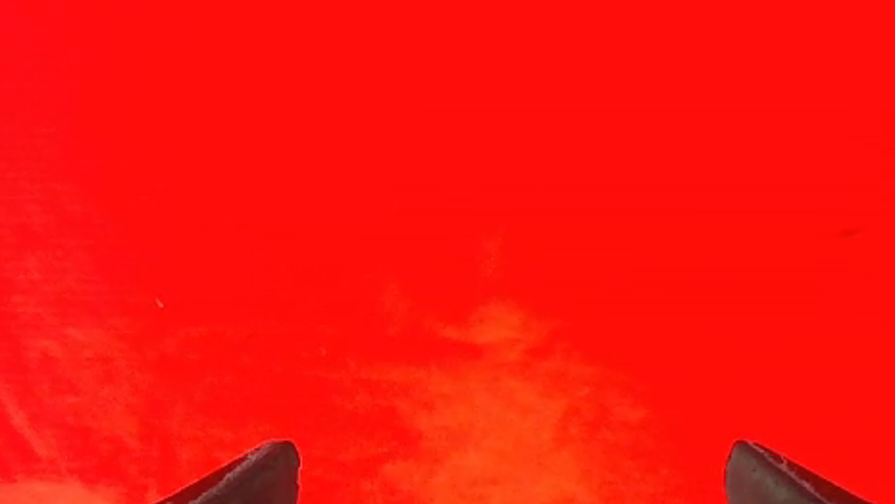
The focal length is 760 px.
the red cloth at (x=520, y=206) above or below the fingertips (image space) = above
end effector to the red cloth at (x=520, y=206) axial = 4.5 inches
